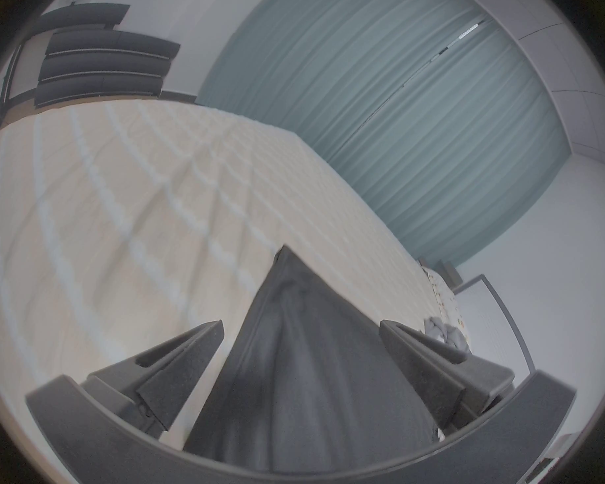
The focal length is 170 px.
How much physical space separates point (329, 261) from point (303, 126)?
1.442 metres

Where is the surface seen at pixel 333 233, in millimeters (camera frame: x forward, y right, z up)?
(448, 82, 24)

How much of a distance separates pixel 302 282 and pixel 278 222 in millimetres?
119

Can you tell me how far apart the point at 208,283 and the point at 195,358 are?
111 millimetres

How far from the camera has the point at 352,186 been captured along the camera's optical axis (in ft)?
4.714

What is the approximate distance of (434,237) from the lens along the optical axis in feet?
4.719

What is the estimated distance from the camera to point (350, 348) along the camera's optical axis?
0.770 feet

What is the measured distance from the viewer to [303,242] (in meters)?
0.325

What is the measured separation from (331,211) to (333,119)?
117.4cm

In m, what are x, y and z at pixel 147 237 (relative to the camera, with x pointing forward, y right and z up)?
(0.139, -0.161, 0.005)

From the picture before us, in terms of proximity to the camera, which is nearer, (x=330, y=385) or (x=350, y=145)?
(x=330, y=385)

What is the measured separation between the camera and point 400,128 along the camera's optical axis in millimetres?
1111

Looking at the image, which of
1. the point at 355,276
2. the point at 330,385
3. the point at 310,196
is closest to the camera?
the point at 330,385

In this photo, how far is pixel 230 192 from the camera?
270mm

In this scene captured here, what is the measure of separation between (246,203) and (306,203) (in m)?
0.202

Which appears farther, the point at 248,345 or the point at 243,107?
the point at 243,107

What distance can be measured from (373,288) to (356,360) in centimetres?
22.4

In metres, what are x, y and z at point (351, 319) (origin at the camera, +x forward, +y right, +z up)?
(0.278, 0.086, -0.135)

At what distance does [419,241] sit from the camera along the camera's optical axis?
1.499 metres

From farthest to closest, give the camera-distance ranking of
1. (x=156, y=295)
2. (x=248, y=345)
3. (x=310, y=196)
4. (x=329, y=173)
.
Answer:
1. (x=329, y=173)
2. (x=310, y=196)
3. (x=248, y=345)
4. (x=156, y=295)

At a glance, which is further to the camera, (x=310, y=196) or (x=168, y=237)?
(x=310, y=196)

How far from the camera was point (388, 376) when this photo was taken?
25.0 centimetres

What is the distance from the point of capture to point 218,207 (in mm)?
232
